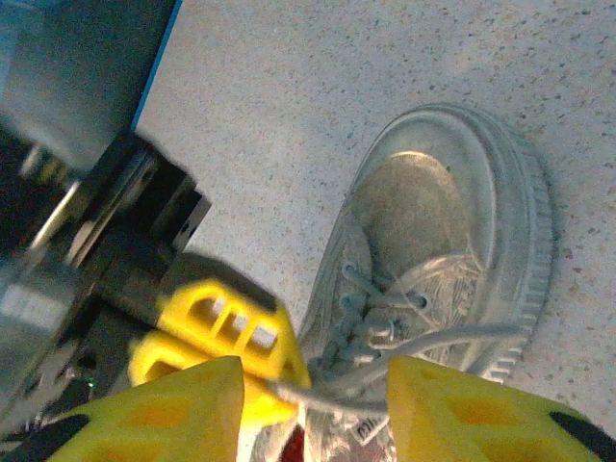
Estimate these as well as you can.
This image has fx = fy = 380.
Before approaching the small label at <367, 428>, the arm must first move 2 cm right and 6 cm down.
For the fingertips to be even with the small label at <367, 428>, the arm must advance 3 cm.
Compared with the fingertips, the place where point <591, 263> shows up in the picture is higher.
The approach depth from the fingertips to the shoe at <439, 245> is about 8 cm.
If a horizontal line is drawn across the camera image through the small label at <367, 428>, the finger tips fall above it.
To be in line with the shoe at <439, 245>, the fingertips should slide 6 cm right.
